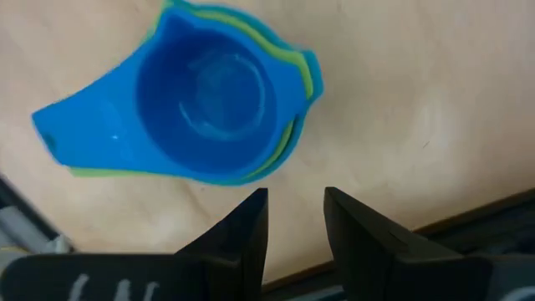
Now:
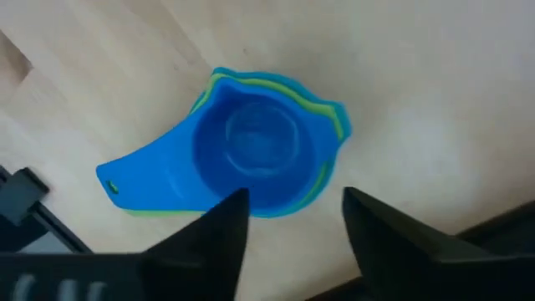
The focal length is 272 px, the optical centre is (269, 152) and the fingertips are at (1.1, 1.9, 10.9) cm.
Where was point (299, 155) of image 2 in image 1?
[263, 117]
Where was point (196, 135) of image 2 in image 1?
[142, 78]
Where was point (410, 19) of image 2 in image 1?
out of view
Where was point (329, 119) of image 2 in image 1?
[297, 68]
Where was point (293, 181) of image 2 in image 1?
[254, 146]
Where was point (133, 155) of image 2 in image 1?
[69, 100]
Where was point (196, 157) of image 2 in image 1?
[141, 107]
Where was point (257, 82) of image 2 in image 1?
[213, 15]
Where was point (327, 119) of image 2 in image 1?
[294, 68]
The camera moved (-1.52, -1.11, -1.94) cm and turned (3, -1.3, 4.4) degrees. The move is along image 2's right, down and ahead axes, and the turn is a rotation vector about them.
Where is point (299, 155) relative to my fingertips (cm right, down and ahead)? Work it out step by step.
Match in image 1: (263, 117)
Lens distortion: small
With the camera's turn undone = (263, 117) rotated by (-3, 1.3, -4.4) degrees = (267, 132)
Disparity in x = 267 - 299 = -32 px
Pixels from centre = 267 - 269 = -2 px
Depth = (focal length * move right - pixels from centre * move ahead) / disparity = (272 * (-1.52) - (-2) * (-1.94)) / (-32) = (-413.44 - 3.88) / (-32) = -417.32 / (-32) = 13.0 cm
Right of the camera = (x - centre x) * depth / focal length = (299 - 269) * 13.0 / 272 = 1.4 cm
Down from the camera = (y - centre y) * depth / focal length = (155 - 152) * 13.0 / 272 = 0.1 cm
From the fingertips = (right, down, depth) - fingertips = (1.4, 0.1, 13.0) - (1.1, 1.9, 10.9) = (0.3, -1.8, 2.1) cm
Is that point where the fingertips would close? no
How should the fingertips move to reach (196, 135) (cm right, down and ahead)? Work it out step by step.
Match in image 1: (142, 78)
Lens distortion: small
With the camera's turn undone = (142, 78) rotated by (-3, 1.3, -4.4) degrees = (146, 103)
Disparity in x = 146 - 196 = -50 px
Pixels from centre = 146 - 269 = -123 px
Depth = (focal length * move right - pixels from centre * move ahead) / disparity = (272 * (-1.52) - (-123) * (-1.94)) / (-50) = (-413.44 - 238.62) / (-50) = -652.06 / (-50) = 13.0 cm
Right of the camera = (x - centre x) * depth / focal length = (196 - 269) * 13.0 / 272 = -3.5 cm
Down from the camera = (y - centre y) * depth / focal length = (135 - 152) * 13.0 / 272 = -0.8 cm
From the fingertips = (right, down, depth) - fingertips = (-3.5, -0.8, 13.0) - (1.1, 1.9, 10.9) = (-4.6, -2.7, 2.1) cm
Is that point where the fingertips would close? no
